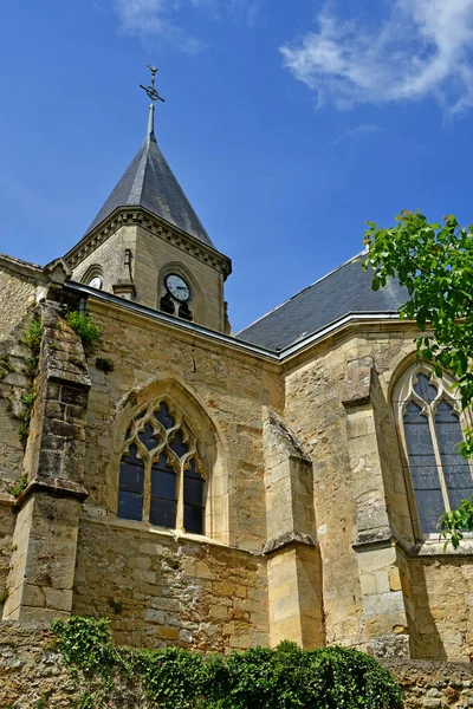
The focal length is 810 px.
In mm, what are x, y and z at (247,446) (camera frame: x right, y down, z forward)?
(164, 1340, 11773)

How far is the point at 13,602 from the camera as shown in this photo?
27.2ft

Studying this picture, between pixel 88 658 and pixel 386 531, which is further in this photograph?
pixel 386 531

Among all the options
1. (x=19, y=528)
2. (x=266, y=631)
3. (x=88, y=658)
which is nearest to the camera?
(x=88, y=658)

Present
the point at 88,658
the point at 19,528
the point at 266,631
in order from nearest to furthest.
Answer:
the point at 88,658 < the point at 19,528 < the point at 266,631

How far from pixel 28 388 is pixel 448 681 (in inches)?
231

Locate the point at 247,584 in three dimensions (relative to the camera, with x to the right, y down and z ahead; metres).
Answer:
(0.15, 3.02, 10.55)

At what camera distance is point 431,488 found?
36.6ft

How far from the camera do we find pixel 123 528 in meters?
9.89

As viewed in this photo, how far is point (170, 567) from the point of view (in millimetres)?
10055

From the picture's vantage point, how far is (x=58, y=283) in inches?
443

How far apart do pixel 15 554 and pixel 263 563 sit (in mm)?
3543

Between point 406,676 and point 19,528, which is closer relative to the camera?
point 406,676

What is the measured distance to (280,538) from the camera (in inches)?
425

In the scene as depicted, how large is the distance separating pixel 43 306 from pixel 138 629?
438 cm

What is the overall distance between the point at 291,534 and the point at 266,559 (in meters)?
0.55

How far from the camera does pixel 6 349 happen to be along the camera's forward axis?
10227 mm

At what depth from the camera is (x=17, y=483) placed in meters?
9.33

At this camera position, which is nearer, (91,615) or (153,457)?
(91,615)

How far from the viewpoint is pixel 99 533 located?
967 cm

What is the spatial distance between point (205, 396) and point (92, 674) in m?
5.40

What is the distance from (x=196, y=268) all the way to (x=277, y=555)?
1117cm

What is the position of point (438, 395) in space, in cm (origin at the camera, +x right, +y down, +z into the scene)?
(295, 60, 1178)
